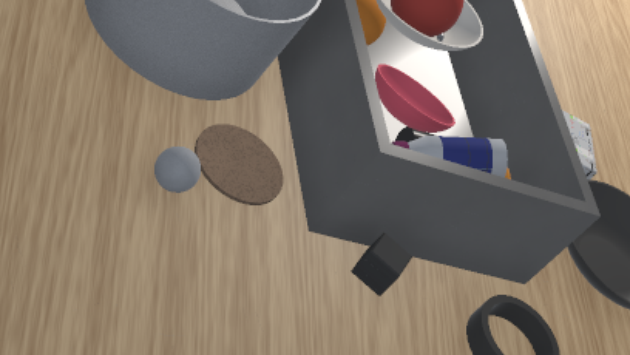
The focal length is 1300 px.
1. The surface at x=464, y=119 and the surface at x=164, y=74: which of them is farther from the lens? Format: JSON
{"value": "surface at x=464, y=119"}
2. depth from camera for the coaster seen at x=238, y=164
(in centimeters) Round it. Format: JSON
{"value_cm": 119}
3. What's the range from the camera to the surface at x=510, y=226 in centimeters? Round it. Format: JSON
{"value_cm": 124}
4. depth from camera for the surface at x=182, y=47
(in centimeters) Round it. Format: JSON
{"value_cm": 117}
